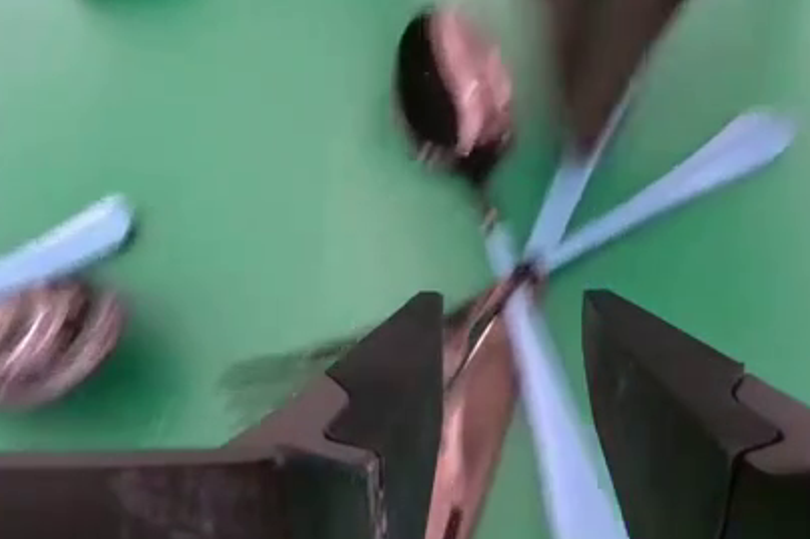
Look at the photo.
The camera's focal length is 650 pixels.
Are the gripper fingertips closer than 21 centimeters to the light blue handle near <89, 237>? Reply YES or NO.
YES
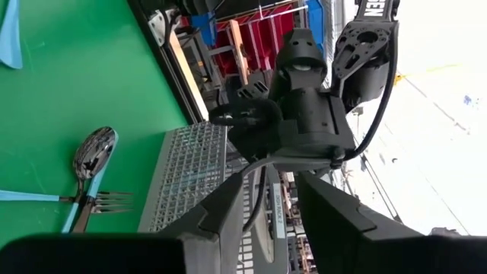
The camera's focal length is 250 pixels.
Are the gripper fingertips closer than 46 centimeters to the blue handle near <7, 195>? Reply YES or NO.
YES
